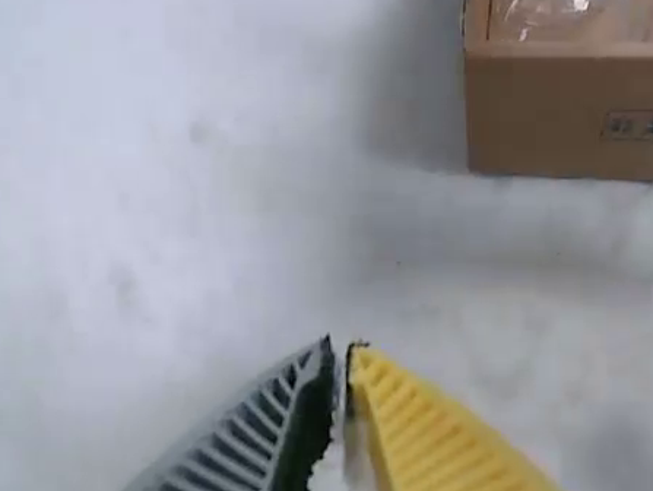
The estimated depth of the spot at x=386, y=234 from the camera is 7 inches.
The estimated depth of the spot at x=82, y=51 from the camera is 10 inches.
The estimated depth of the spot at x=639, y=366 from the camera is 6 inches.
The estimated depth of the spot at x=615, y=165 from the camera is 7 inches.
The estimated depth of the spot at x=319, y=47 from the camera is 9 inches.
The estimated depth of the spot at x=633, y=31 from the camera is 8 inches.
